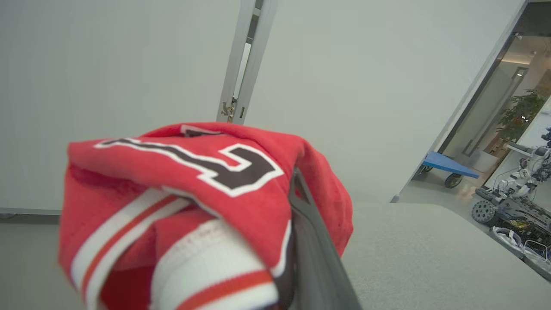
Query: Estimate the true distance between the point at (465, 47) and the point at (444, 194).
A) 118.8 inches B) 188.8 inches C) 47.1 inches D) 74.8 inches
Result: D)
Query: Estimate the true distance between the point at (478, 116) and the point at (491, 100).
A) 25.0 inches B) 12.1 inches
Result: B)
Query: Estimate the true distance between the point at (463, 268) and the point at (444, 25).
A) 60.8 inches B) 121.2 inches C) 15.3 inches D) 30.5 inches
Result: D)
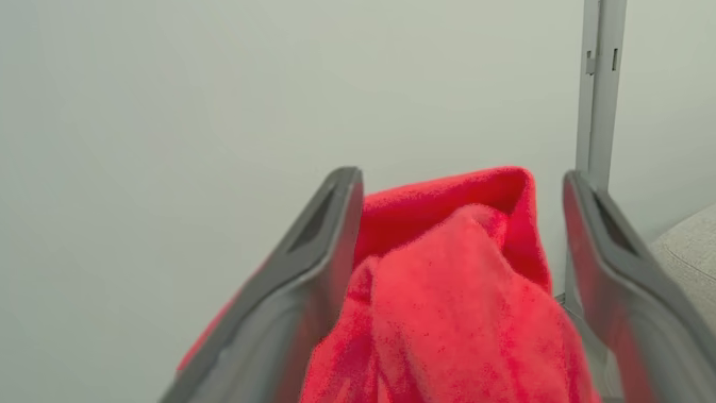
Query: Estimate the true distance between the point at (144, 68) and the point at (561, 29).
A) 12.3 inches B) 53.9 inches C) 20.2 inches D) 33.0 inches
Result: C)
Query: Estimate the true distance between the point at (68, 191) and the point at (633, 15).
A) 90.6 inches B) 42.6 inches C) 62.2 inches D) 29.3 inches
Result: D)
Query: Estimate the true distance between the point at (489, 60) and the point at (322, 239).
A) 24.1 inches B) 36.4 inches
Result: A)
